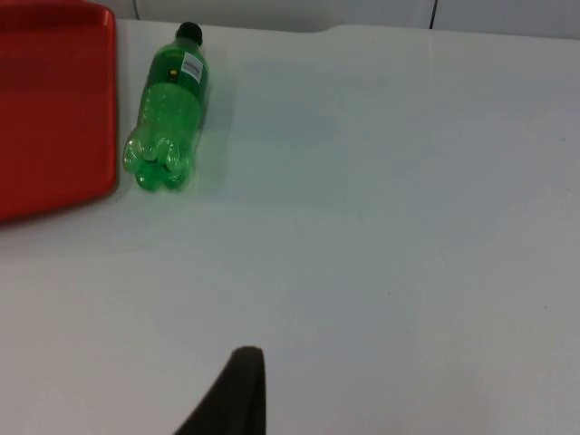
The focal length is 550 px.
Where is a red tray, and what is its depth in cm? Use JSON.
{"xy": [57, 43], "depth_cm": 68.7}
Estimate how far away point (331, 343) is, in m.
0.421
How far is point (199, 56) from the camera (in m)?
0.587
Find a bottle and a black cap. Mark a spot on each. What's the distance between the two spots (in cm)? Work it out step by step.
Bottle: pixel (159, 149), depth: about 49.3 cm
Black cap: pixel (190, 31), depth: about 63.3 cm
Difference across the image: about 15.5 cm
Depth difference = 63.3 - 49.3 = 14.0 cm
Total distance = sqrt(difference across the image^2 + depth difference^2) = sqrt(15.5^2 + 14.0^2) = 20.9 cm
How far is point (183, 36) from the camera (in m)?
0.627
